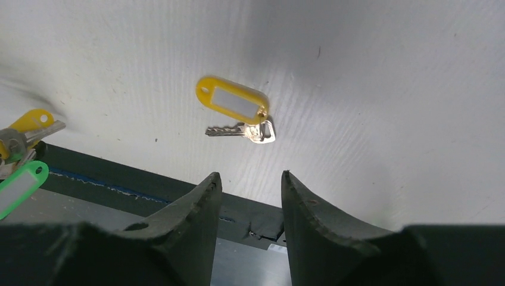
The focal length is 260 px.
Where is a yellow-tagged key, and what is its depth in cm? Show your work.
Pixel: (228, 98)
Endpoints: (196, 87), (267, 112)
Size in the image = sqrt((267 - 196)^2 + (112 - 87)^2) = 75 px
Physical size: about 4.7 cm
Distance from the camera = focal length * physical size / size in the image = 260 * 4.7 / 75 = 16.3 cm
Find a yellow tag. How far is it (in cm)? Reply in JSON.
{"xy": [37, 118], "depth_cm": 20.0}
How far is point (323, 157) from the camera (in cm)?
18.8
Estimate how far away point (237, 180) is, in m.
0.236
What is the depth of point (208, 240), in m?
0.101
